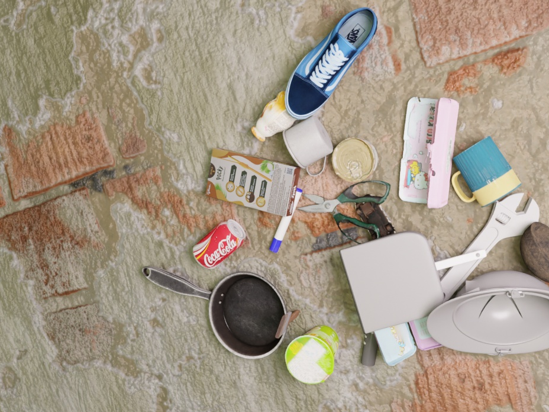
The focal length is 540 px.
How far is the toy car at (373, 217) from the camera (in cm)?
107.0
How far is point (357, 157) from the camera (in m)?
1.036
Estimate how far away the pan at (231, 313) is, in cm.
116.5
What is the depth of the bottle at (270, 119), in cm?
107.1
